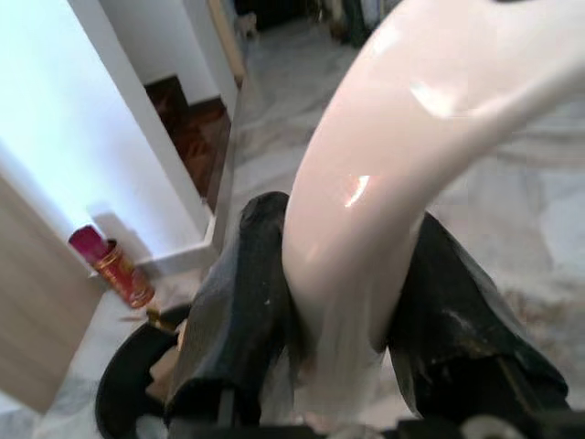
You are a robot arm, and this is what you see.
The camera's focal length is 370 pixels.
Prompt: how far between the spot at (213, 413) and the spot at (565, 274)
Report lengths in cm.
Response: 107.1 cm

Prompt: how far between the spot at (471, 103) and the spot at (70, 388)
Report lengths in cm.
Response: 129.6 cm

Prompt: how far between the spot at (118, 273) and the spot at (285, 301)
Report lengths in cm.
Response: 122.3 cm

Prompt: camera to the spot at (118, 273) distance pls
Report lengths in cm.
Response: 114.6 cm

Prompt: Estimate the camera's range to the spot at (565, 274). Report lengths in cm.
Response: 89.6 cm

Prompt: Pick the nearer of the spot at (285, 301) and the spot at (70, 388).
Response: the spot at (285, 301)

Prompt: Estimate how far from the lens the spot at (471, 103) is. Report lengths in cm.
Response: 6.7 cm

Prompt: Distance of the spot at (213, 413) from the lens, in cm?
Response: 7.2 cm

